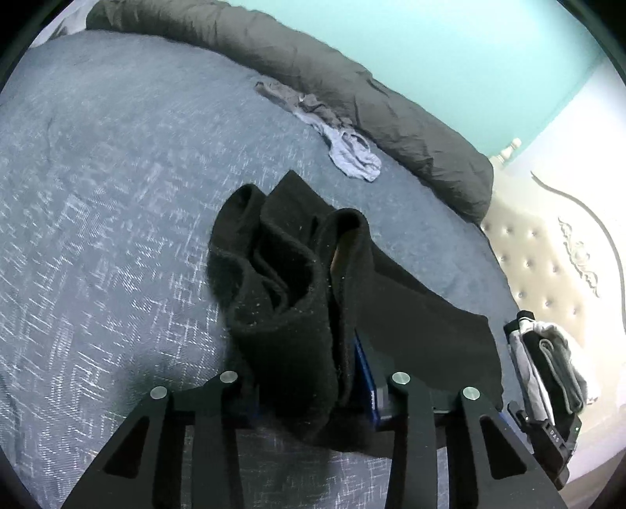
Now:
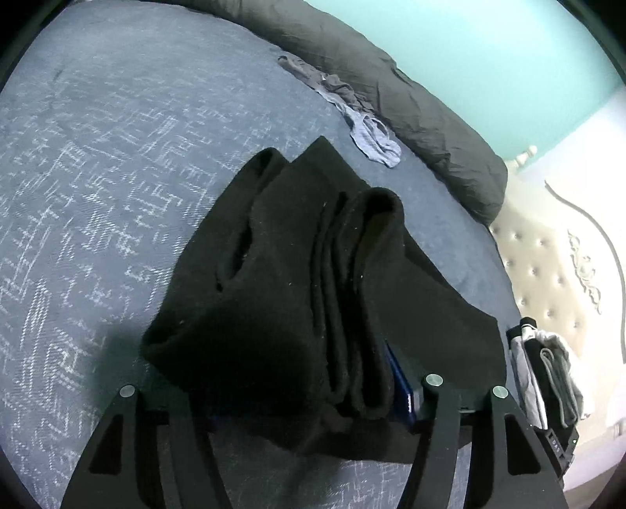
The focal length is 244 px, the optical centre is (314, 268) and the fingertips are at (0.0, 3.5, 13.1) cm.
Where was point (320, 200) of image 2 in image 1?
[297, 224]
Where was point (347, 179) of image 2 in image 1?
[316, 204]
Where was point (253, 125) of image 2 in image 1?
[231, 162]
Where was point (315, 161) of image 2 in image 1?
[290, 189]
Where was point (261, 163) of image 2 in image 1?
[243, 198]
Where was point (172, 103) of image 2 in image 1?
[157, 149]
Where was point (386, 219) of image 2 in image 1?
[353, 236]
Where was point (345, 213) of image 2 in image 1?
[318, 234]
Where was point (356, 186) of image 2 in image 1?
[324, 210]
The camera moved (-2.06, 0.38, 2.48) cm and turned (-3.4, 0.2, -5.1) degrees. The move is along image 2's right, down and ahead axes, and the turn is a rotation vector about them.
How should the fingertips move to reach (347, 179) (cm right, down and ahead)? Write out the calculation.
Match in image 1: (316, 204)
Lens distortion: too large to triangulate
Depth by eye: about 16.4 cm
Right of the camera: about 2.4 cm
Down from the camera: about -6.4 cm
From the fingertips = (right, down, depth) - fingertips = (2.4, -6.4, 16.4) - (0.0, 3.5, 13.1) = (2.4, -9.9, 3.3) cm
Would closing now pinch that exact spot? no
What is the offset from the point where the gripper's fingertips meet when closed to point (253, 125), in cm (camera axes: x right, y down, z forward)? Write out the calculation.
Match in image 1: (231, 162)
Lens distortion: noticeable, but triangulation still works here
Without the rotation = (231, 162) rotated by (3.4, -0.2, 5.1) degrees = (238, 137)
Parallax in x = 238 - 253 = -15 px
Pixels from centre = 238 - 314 = -76 px
Depth = (focal length * move right - pixels from centre * move ahead) / parallax = (244 * (-2.06) - (-76) * 2.48) / (-15) = (-502.64 - (-188.48)) / (-15) = -314.16 / (-15) = 20.9 cm
Right of the camera: about -6.1 cm
Down from the camera: about -14.4 cm
From the fingertips = (right, down, depth) - fingertips = (-6.1, -14.4, 20.9) - (0.0, 3.5, 13.1) = (-6.1, -17.9, 7.8) cm
Would closing now pinch that exact spot? no
